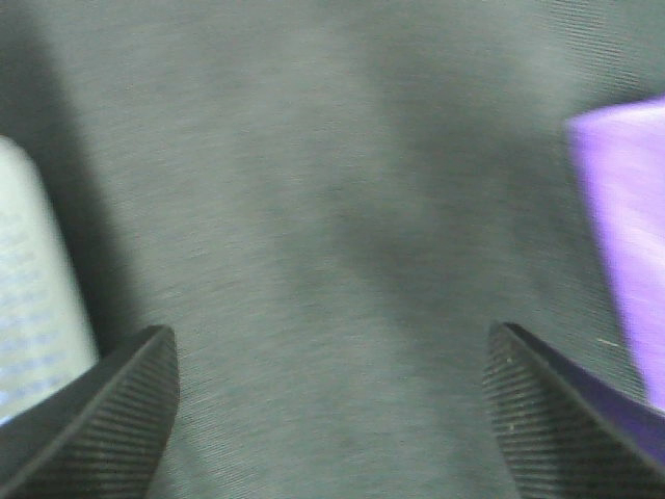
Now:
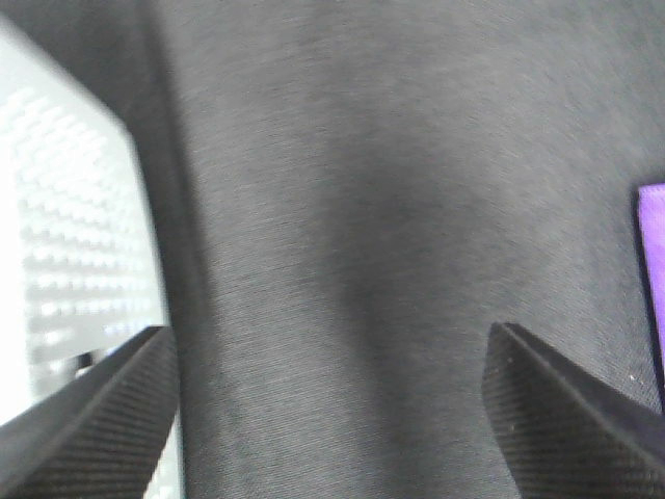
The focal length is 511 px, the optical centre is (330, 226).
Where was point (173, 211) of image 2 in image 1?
[83, 234]
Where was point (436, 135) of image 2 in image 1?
[342, 99]
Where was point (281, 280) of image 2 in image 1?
[199, 290]
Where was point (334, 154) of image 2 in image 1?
[234, 142]
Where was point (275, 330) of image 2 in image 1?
[201, 344]
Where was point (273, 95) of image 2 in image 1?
[162, 89]
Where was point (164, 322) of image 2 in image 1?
[88, 353]
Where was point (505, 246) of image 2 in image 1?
[437, 214]
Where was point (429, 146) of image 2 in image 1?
[335, 112]
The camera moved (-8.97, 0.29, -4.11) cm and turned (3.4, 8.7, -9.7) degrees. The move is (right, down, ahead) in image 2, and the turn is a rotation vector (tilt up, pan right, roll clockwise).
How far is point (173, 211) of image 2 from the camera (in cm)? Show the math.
In image 1: (83, 234)
Lens distortion: small
Without the rotation = (83, 234) rotated by (-3.4, -8.7, 9.7) degrees = (-21, 214)
Disparity in x = -21 - 173 = -194 px
Pixels from centre = -21 - 330 = -351 px
Depth = (focal length × move right - pixels from centre × move ahead) / disparity = (511 × (-8.97) - (-351) × (-4.11)) / (-194) = (-4583.67 - 1442.61) / (-194) = -6026.28 / (-194) = 31.1 cm
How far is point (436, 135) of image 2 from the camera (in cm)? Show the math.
In image 1: (342, 99)
Lens distortion: small
Without the rotation = (342, 99) rotated by (-3.4, -8.7, 9.7) degrees = (283, 127)
Disparity in x = 283 - 436 = -153 px
Pixels from centre = 283 - 330 = -47 px
Depth = (focal length × move right - pixels from centre × move ahead) / disparity = (511 × (-8.97) - (-47) × (-4.11)) / (-153) = (-4583.67 - 193.17) / (-153) = -4776.84 / (-153) = 31.2 cm
